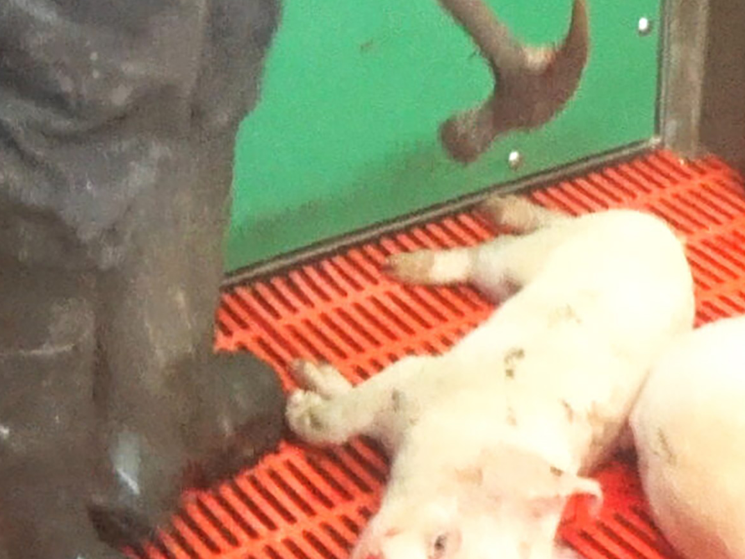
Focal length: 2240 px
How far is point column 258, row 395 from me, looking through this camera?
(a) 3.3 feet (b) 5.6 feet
(b) 5.6 feet
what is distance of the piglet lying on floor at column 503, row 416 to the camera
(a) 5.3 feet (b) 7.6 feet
(a) 5.3 feet
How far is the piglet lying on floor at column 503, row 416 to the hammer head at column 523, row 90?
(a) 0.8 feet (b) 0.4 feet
(a) 0.8 feet
